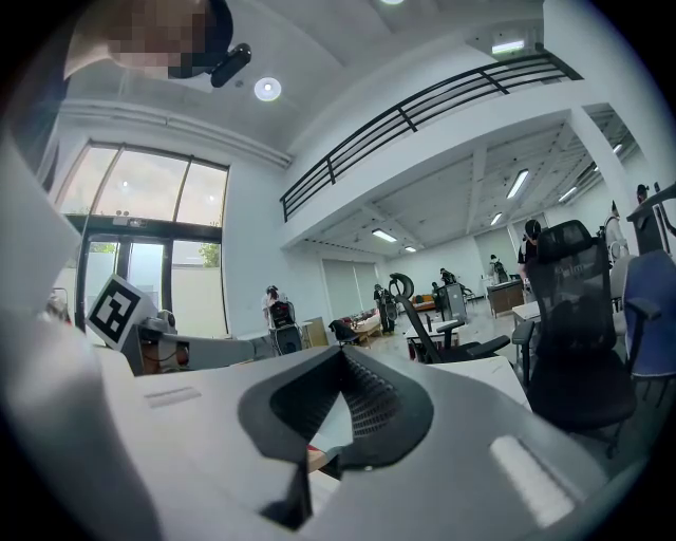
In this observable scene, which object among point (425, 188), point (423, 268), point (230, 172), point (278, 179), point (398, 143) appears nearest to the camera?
point (398, 143)

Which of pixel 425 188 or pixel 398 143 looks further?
pixel 425 188

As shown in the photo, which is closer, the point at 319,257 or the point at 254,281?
the point at 254,281

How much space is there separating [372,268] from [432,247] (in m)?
2.332

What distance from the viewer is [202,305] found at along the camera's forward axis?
218.6 cm

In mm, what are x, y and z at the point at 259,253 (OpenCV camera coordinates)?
(-1610, -283, 2977)

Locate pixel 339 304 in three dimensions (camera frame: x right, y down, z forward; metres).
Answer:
(-0.010, 1.037, 4.314)

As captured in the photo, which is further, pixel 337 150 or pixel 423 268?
pixel 423 268

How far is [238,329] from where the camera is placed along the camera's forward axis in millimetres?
2346

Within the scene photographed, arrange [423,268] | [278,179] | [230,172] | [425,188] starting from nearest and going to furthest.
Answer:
[425,188]
[230,172]
[278,179]
[423,268]

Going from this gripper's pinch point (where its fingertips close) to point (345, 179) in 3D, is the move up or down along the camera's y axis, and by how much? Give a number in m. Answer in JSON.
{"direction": "up", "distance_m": 1.374}

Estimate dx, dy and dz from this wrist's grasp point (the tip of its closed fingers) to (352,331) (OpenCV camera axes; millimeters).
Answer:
(263, 1282, 3069)

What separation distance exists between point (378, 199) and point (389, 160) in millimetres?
840

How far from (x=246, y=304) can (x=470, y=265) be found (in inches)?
247.07

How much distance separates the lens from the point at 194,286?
7.106 ft

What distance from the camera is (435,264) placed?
5106mm

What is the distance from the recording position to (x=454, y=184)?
2.289 meters

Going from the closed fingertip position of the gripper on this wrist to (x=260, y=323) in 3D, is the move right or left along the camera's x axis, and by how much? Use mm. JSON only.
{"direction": "left", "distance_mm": 1444}

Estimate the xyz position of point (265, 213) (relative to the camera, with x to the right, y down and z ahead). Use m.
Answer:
(-1.654, -1.187, 3.264)

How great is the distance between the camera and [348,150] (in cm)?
234.9

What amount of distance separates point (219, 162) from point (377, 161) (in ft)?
11.494

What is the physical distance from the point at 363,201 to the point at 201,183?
331.5cm

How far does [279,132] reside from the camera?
2934 millimetres

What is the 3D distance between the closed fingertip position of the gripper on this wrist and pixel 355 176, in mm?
2427

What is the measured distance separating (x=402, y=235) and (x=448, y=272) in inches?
84.62

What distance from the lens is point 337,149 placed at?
8.238 feet

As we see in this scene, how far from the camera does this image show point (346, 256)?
5.052 metres
